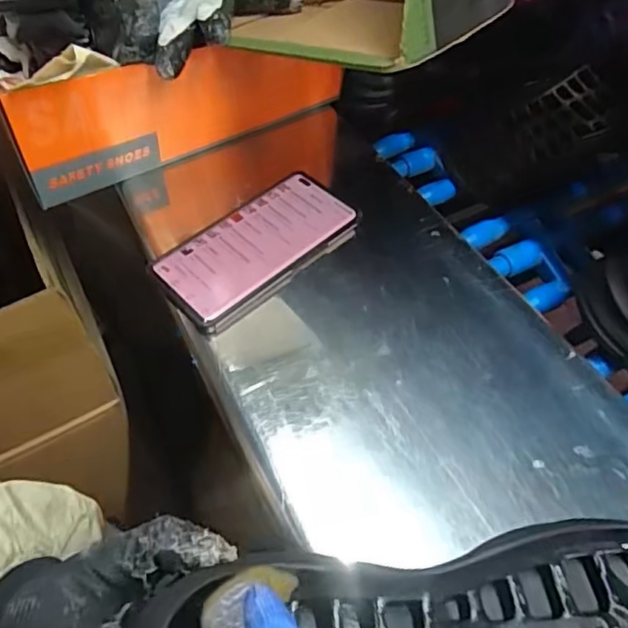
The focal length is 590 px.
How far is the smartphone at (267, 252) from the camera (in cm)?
45.9
